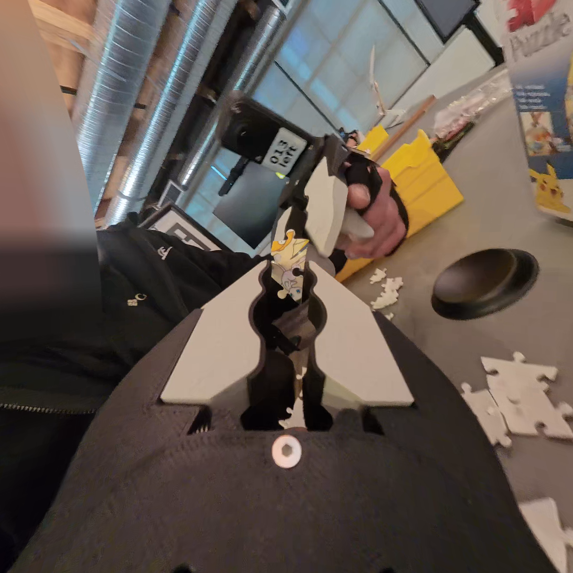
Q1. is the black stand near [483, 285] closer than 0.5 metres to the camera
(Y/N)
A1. Y.

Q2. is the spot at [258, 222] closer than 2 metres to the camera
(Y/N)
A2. N.

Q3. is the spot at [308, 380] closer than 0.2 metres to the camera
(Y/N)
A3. N.

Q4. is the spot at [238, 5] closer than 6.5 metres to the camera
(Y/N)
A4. Y.

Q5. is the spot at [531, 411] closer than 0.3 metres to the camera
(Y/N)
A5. Y.

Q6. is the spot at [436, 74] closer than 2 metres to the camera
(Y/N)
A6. N.

